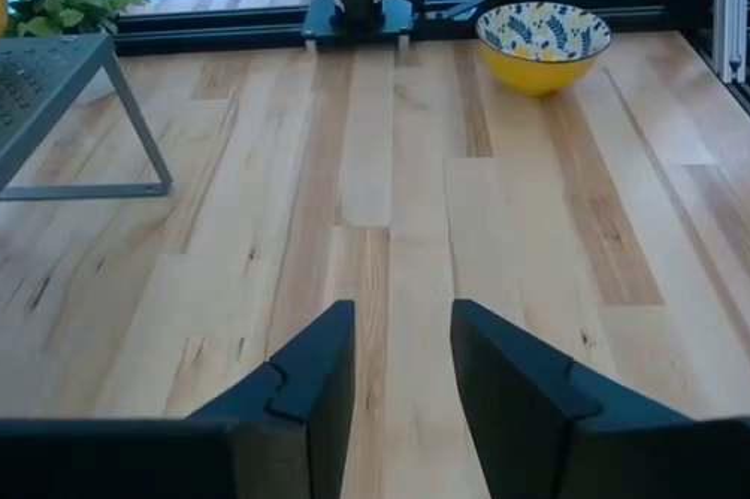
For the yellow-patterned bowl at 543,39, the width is 11.6cm.
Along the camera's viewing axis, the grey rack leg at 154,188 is 41.5cm out.
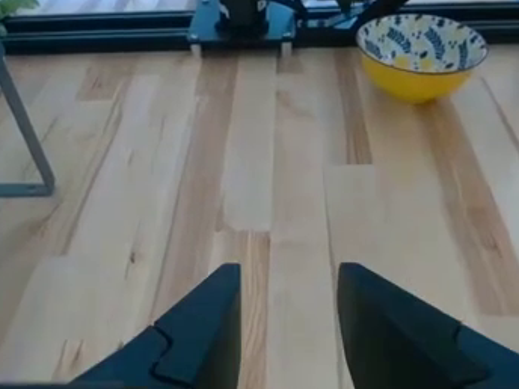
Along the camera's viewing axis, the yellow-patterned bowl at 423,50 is 51.1cm out.
